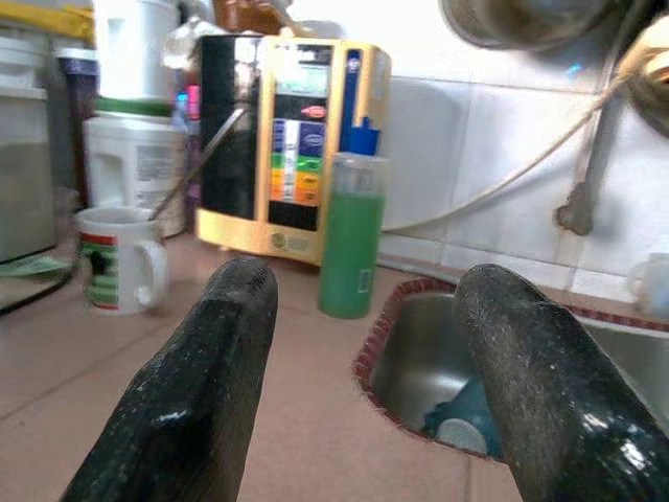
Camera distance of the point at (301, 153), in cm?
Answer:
50.9 cm or so.
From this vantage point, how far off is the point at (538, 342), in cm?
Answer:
Roughly 7.0 cm.
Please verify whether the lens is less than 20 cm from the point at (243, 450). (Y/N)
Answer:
Y
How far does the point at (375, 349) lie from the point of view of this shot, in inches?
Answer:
Depth: 16.2 in.
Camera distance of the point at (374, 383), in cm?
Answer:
About 37.8 cm.
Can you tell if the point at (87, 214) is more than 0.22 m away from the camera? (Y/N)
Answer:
Y
